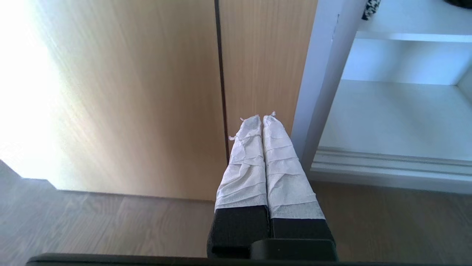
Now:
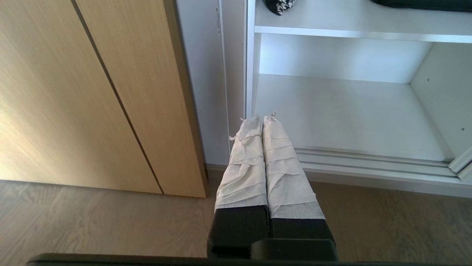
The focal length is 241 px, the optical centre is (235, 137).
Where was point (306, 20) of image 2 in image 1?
[394, 26]
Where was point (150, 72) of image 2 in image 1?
[271, 82]
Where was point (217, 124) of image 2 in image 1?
[296, 131]
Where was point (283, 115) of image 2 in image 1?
[337, 119]
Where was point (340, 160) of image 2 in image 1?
[405, 165]
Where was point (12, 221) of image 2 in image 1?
[80, 232]
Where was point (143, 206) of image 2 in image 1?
[211, 215]
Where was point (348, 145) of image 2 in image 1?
[410, 148]
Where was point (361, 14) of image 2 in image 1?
[447, 17]
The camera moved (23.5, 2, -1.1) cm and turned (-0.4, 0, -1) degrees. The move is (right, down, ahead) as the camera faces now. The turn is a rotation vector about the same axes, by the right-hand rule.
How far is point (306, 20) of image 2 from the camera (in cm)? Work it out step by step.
In image 1: (394, 26)
Lens distortion: small
Without the rotation = (394, 26) rotated by (0.4, 0, 1) degrees = (396, 27)
Shift in x = 396 - 306 = 90 px
Pixels from centre = 396 - 235 = 161 px
Depth = (focal length · move right - pixels from centre · move ahead) / shift = (241 · 23.5 - 161 · (-1.1)) / 90 = (5663.5 - (-177.1)) / 90 = 5840.6 / 90 = 64.9 cm
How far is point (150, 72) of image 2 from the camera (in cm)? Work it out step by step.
In image 1: (271, 82)
Lens distortion: small
Without the rotation = (271, 82) rotated by (0.4, 0, 1) degrees = (272, 81)
Shift in x = 272 - 150 = 122 px
Pixels from centre = 272 - 235 = 37 px
Depth = (focal length · move right - pixels from centre · move ahead) / shift = (241 · 23.5 - 37 · (-1.1)) / 122 = (5663.5 - (-40.7)) / 122 = 5704.2 / 122 = 46.8 cm
